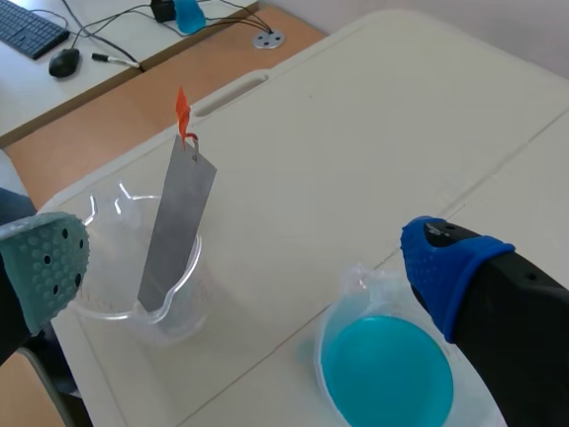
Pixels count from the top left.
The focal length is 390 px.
(1) The plate at (178, 228) is how far from the camera?
Solution: The camera is 25.8 cm from the plate at (178, 228).
(2) Quick one: the spot at (252, 263) or the blue solution at (386, 380), which is farther out from the camera?
Solution: My answer is the spot at (252, 263).
(3) Distance of the keyboard at (18, 25) from the lens?
Solution: That's 99.5 cm.
(4) I want to know how far the blue solution at (386, 380) is from the plate at (178, 228).
Solution: 17.2 cm
(5) Work out how far the spot at (307, 169) is from the camera's viewpoint.
Solution: 38.0 cm, roughly.
(6) For the spot at (7, 246) and the spot at (17, 74), whose distance to the camera is larger?
Solution: I think the spot at (17, 74).
(7) Is it the spot at (554, 320) or the spot at (505, 64) that's farther from the camera?
Solution: The spot at (505, 64), it's more distant.
(8) Please tell me the depth of the spot at (348, 382) as seen from the camera.
Solution: Depth: 25.7 cm.
